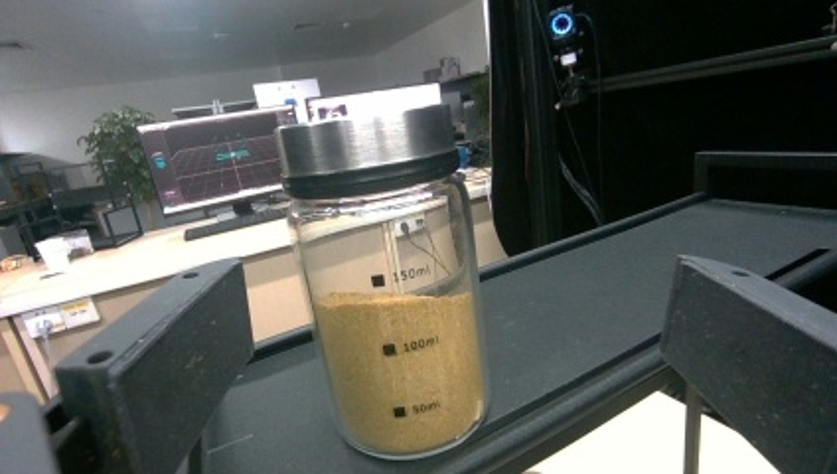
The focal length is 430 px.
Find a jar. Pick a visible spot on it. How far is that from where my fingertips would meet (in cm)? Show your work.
Where the fingertips would meet: at (454, 265), depth ≈ 11.4 cm
Jar: at (380, 216), depth ≈ 11.1 cm
Forward = object depth - fingertip depth = 11.1 - 11.4 = -0.3 cm
Right of the fingertips ≈ -1.9 cm
Down from the fingertips ≈ -1.3 cm
Distance = sqrt(forward^2 + right^2 + down^2) = sqrt((-0.3)^2 + (-1.9)^2 + (-1.3)^2) = 2.3 cm
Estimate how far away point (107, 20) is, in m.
3.781
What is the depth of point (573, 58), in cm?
127.1
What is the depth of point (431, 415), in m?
0.125
